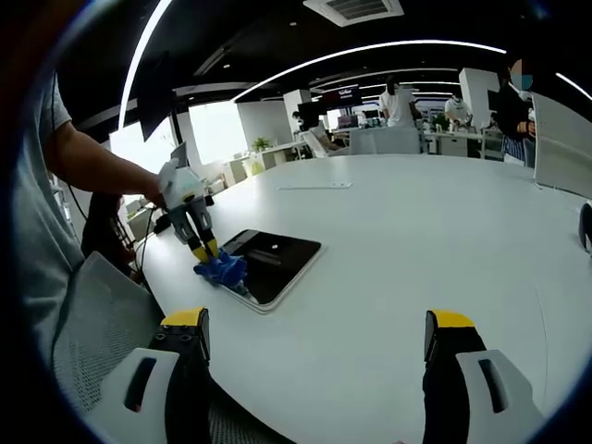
### What is the distance between the cloth @ [222, 270] and pixel [284, 69], measured point to point? A rough figure will do.
454 cm

### From the camera's point of view, is pixel [284, 69] or pixel [202, 278] farther away?
pixel [284, 69]

### In this picture, how far from the camera is the cloth @ [222, 270]? A rough figure will do.
29 cm

### Range to pixel [252, 102]? A rough figure will do.
418 cm

### How far is pixel [177, 178] from me, looking through this camera? A rough figure will do.
26 cm

### Pixel [428, 260] — depth? A rough figure will do.
24 cm

